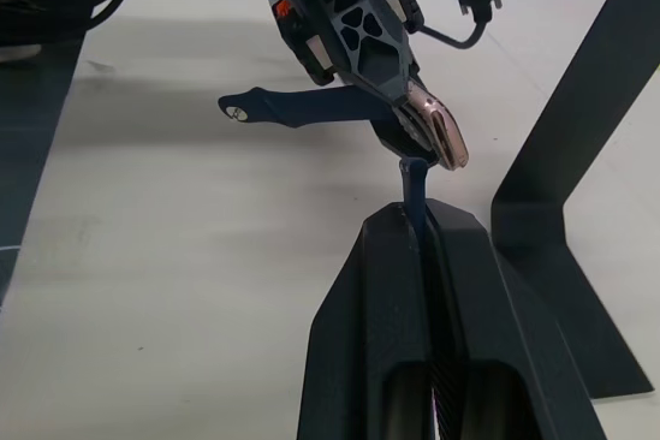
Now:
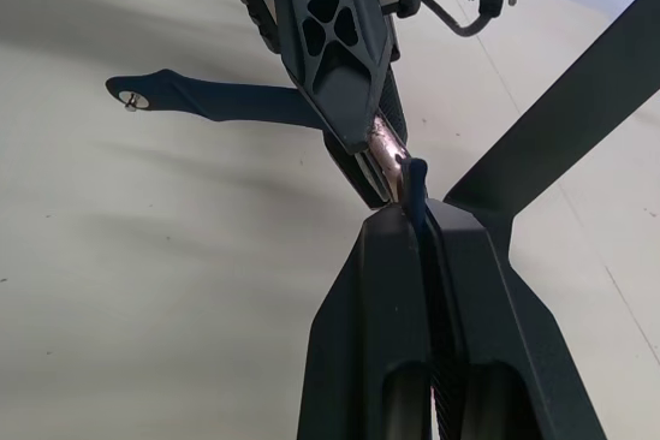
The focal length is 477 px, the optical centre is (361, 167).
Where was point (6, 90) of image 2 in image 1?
[110, 196]
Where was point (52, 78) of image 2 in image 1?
[140, 177]
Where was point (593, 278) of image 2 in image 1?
[658, 244]
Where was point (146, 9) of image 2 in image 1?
[198, 99]
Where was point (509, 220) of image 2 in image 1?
[559, 209]
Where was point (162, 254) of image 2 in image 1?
[258, 302]
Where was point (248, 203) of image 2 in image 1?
[318, 245]
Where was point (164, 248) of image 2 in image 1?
[257, 297]
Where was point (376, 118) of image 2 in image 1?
moved
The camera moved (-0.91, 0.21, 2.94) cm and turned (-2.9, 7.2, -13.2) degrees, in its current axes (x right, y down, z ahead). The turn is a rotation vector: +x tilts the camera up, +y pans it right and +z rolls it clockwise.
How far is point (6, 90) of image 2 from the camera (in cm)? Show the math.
Same point in image 1: (110, 196)
Lens distortion: small
Corrected for the turn = (110, 196) rotated by (2.9, -7.2, 13.2) degrees = (31, 103)
Disparity in x = 31 − 6 = 25 px
Pixels from centre = 31 − 361 = -330 px
Depth = (focal length × move right − pixels from centre × move ahead) ÷ disparity = (477 × (-0.91) − (-330) × 2.94) ÷ 25 = (-434.07 − (-970.2)) ÷ 25 = 536.13 ÷ 25 = 21.4 cm
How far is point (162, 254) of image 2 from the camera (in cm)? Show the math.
Same point in image 1: (258, 302)
Lens distortion: small
Corrected for the turn = (258, 302) rotated by (2.9, -7.2, 13.2) degrees = (169, 247)
Disparity in x = 169 − 162 = 7 px, too small to triangulate
Estimated depth ≈ 18.7 cm
